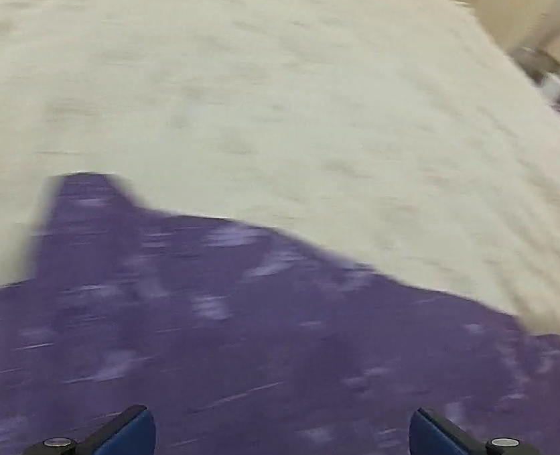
The spot at pixel (134, 104) or the spot at pixel (291, 279): which one is farther away from the camera?

the spot at pixel (134, 104)

The spot at pixel (10, 256) or the spot at pixel (278, 141): which one is farther away from the camera?

the spot at pixel (278, 141)

The spot at pixel (484, 151) or the spot at pixel (112, 127): which one is farther away from the camera?

the spot at pixel (484, 151)

Give the depth of the spot at pixel (120, 336) relative to the camera.

about 24 centimetres

Could you tell me how far apart the spot at pixel (120, 336) and the spot at pixel (278, 141) really are?

about 28 centimetres

